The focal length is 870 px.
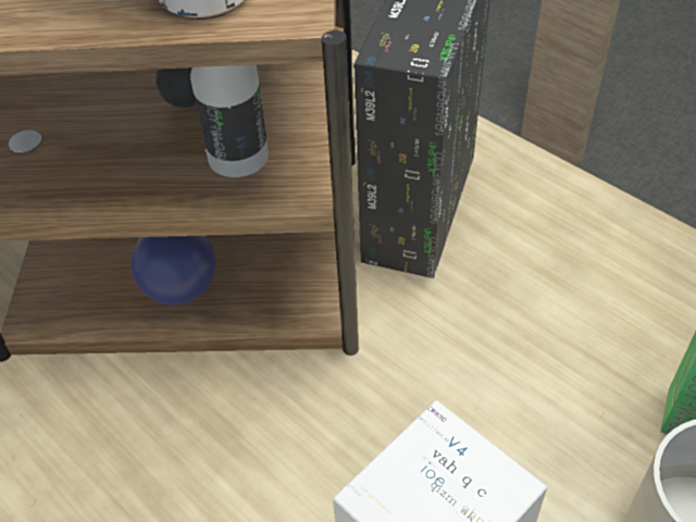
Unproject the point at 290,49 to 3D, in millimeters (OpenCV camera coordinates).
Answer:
(-31, -114, 465)

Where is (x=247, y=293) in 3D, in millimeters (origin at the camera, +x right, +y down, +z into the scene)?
(-82, 26, 701)

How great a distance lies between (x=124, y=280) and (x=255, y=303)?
11.5 cm

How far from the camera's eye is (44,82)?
26.31 inches

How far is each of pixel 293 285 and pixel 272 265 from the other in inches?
1.10

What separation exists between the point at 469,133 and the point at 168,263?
10.99 inches

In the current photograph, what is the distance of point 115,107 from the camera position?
64.5 centimetres

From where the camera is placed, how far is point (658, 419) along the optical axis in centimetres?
63.4

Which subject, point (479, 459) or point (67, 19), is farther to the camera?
point (67, 19)

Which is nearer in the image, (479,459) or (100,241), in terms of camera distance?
(479,459)

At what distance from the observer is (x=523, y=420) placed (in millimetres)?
636

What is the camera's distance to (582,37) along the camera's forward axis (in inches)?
74.26

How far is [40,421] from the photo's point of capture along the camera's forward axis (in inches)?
25.47

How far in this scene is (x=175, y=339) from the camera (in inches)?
26.49

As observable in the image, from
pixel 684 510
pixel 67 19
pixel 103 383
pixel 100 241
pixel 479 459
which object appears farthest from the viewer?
pixel 100 241

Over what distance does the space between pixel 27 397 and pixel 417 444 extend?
0.382 metres

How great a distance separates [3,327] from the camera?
68.6 cm
